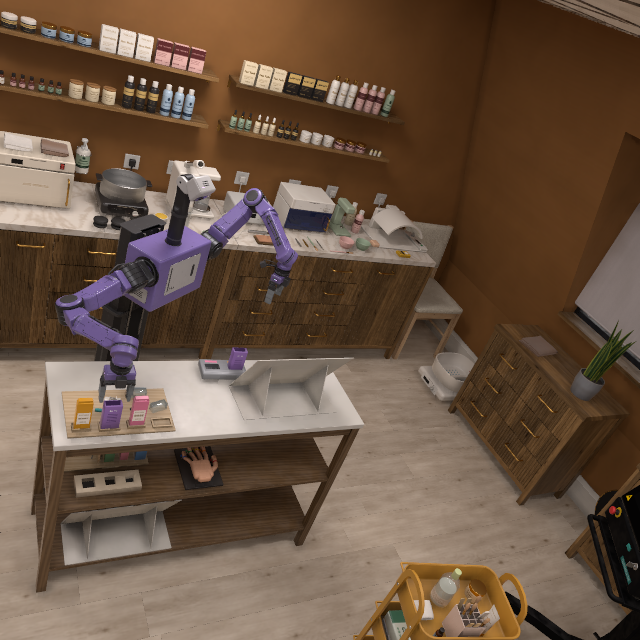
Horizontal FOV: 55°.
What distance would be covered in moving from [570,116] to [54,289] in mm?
2991

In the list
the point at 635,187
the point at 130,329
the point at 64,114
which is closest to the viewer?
the point at 130,329

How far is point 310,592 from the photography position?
2.789 m

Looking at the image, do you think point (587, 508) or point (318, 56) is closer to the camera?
point (318, 56)

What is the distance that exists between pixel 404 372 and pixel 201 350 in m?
1.548

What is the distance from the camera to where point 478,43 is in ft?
12.904

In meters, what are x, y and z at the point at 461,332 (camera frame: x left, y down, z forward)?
(-1.137, 0.100, 4.903)

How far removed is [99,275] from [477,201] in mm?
2717

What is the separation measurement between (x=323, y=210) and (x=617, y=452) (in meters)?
2.327

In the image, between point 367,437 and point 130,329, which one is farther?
point 367,437

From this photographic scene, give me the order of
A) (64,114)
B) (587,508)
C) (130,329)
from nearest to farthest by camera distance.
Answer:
(130,329) → (64,114) → (587,508)

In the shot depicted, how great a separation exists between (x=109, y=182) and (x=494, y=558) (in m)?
2.883

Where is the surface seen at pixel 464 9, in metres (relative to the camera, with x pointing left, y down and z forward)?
(-0.888, -1.909, 3.752)

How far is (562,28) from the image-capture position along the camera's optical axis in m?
3.364

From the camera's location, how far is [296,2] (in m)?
3.342

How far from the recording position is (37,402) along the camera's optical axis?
3179 millimetres

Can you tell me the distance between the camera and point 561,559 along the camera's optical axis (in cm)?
347.8

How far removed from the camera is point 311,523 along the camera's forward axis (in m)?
2.892

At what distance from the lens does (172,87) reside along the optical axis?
336.1 centimetres

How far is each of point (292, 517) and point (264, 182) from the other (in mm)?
2112

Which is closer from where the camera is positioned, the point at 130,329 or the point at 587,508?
the point at 130,329

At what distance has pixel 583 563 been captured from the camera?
3509 mm

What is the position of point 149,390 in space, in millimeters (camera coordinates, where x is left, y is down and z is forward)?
(641, 265, 2294)
